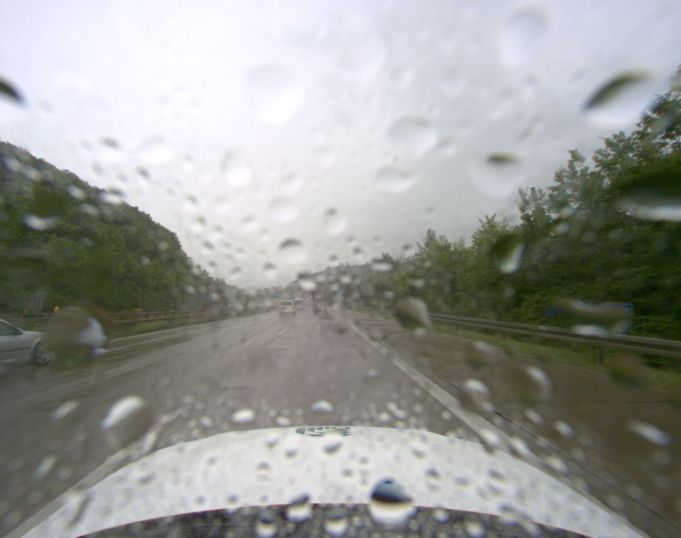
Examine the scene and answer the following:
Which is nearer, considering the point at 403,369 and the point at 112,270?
the point at 403,369

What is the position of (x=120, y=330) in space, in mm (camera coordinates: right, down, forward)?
(-12008, 3290, 17302)

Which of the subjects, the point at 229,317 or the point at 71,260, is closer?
the point at 229,317

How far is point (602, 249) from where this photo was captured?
13.6 meters

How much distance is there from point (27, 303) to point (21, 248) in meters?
8.89

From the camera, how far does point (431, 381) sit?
614cm

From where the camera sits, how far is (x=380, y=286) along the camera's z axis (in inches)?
2271

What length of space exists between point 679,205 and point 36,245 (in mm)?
59062

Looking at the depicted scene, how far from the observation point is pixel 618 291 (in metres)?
12.2

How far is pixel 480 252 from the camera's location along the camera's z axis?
23.4 m

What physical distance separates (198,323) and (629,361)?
2666 cm

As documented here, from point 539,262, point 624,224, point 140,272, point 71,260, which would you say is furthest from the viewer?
point 140,272

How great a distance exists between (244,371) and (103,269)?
207 ft

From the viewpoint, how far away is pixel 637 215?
43.3ft

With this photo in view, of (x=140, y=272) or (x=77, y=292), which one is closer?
(x=77, y=292)

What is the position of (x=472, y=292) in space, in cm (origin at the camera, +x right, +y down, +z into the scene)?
(904, 166, 2383)

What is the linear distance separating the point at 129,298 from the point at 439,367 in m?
65.0

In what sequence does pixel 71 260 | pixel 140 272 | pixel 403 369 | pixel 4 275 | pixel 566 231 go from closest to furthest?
pixel 403 369 → pixel 566 231 → pixel 4 275 → pixel 71 260 → pixel 140 272

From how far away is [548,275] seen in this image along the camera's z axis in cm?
1611

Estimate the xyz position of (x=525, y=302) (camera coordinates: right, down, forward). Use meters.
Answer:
(9.22, 1.73, 17.43)

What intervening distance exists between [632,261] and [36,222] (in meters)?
59.1

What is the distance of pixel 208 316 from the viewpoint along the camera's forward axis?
1203 inches

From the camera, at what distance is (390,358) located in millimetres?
8735
